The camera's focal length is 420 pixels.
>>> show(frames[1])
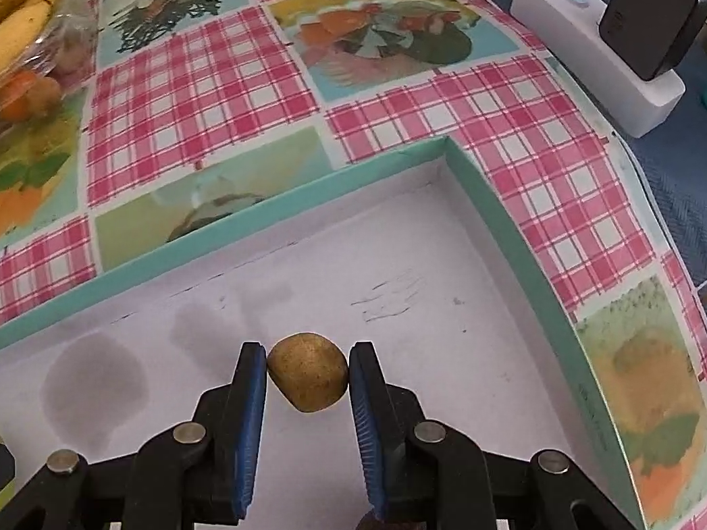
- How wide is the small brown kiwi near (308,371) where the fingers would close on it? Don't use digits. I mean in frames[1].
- two centimetres
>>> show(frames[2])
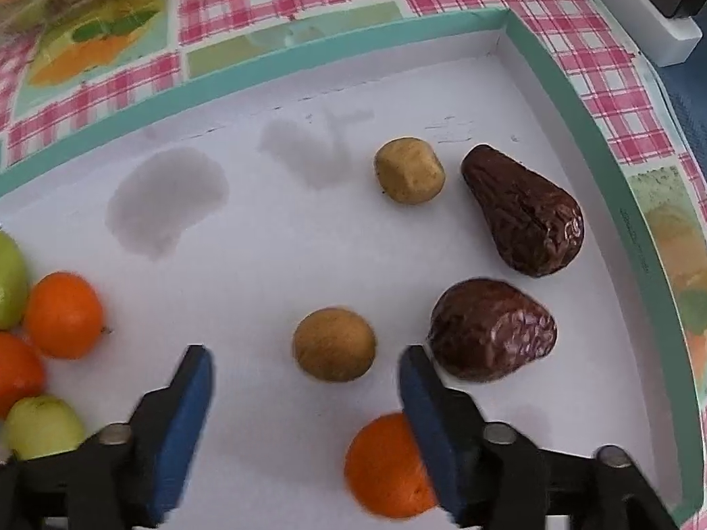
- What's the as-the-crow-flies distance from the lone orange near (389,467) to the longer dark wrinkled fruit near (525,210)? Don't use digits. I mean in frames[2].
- nine centimetres
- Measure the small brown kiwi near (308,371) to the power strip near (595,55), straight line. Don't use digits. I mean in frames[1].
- twenty-one centimetres
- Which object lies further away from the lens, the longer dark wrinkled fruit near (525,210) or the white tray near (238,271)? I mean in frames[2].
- the white tray
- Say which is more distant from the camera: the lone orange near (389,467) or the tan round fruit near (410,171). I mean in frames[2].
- the tan round fruit
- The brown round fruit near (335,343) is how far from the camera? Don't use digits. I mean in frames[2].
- thirteen centimetres
